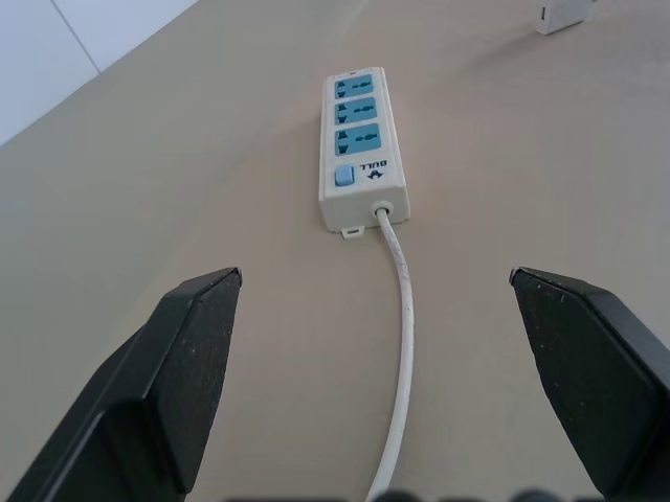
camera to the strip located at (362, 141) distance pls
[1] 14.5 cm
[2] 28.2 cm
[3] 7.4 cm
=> 2
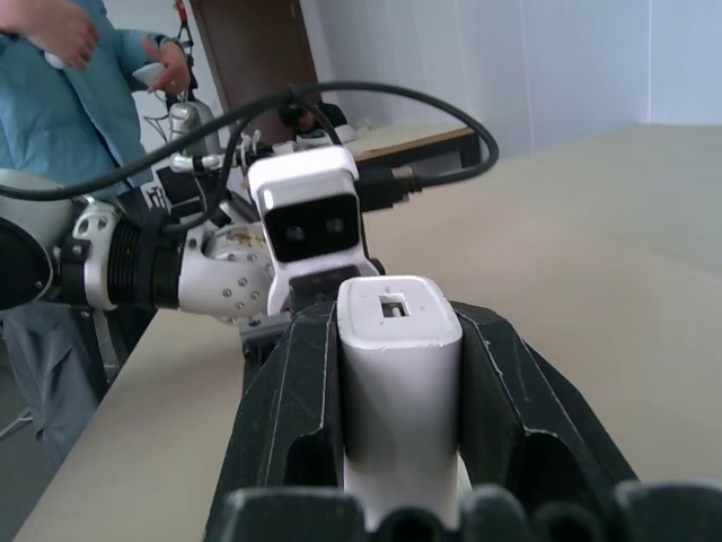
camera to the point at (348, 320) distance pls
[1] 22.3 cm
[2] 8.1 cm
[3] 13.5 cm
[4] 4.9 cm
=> 2
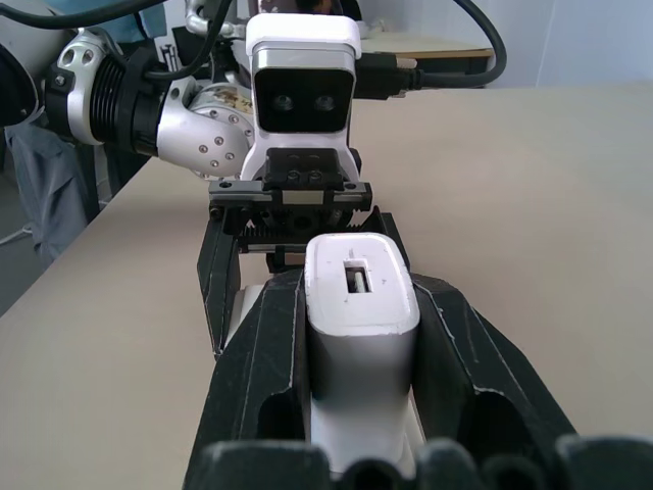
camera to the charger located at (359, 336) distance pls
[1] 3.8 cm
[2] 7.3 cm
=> 2
